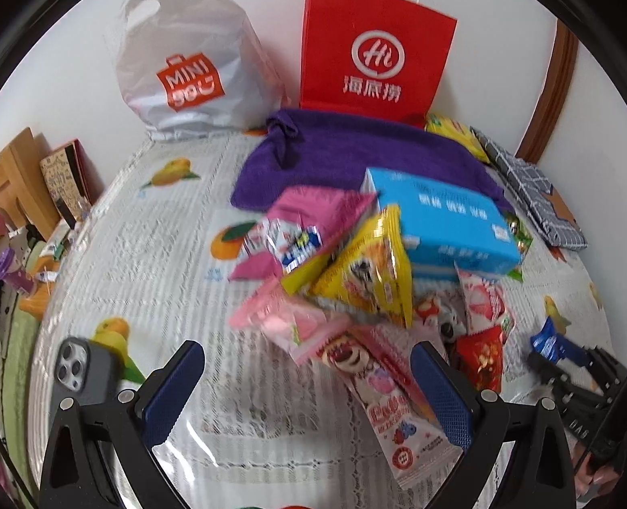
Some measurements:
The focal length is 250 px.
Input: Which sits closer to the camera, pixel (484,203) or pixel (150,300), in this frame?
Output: pixel (150,300)
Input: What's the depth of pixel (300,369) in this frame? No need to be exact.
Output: 15 cm
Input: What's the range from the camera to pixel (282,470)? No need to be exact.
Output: 11 cm
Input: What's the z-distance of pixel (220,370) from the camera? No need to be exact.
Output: 14 cm
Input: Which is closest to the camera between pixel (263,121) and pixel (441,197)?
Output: pixel (441,197)
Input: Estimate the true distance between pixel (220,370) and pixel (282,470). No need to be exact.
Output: 8 cm
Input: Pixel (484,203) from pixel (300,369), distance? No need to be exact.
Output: 23 cm
